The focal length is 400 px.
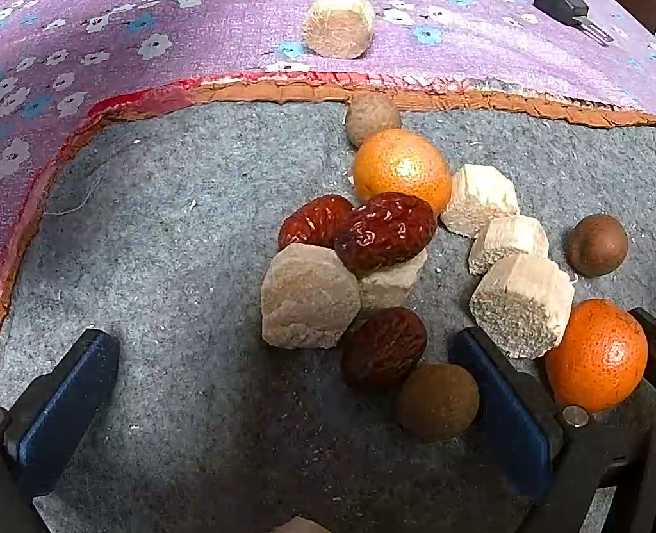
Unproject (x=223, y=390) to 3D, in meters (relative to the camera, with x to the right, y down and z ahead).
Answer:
(-0.028, 0.035, 0.105)

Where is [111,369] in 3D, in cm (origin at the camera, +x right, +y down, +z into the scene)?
(-6.0, 3.1, 9.8)

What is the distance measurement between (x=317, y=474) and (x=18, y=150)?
0.650ft

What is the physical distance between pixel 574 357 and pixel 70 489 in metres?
0.146

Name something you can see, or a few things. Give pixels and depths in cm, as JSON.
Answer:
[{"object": "brown longan", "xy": [437, 401], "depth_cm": 8.9}, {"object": "big hexagonal sugarcane chunk", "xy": [309, 296], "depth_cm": 9.9}, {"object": "dark red date", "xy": [383, 347], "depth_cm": 9.9}, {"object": "grey felt mat", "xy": [173, 246], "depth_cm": 12.5}]

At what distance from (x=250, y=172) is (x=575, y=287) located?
0.133 metres

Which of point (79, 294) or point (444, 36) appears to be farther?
point (444, 36)

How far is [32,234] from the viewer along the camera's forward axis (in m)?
0.118

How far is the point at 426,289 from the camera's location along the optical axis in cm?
12.7

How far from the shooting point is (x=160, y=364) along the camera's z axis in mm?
106

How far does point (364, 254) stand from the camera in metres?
0.097

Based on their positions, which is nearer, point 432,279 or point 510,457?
point 510,457

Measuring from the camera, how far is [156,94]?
156 millimetres

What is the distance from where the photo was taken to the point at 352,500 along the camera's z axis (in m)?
0.093

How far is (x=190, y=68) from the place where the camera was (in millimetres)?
183

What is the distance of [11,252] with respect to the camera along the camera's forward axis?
11.4cm

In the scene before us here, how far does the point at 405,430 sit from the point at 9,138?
22.7 cm

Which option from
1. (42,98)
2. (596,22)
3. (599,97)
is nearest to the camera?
(42,98)
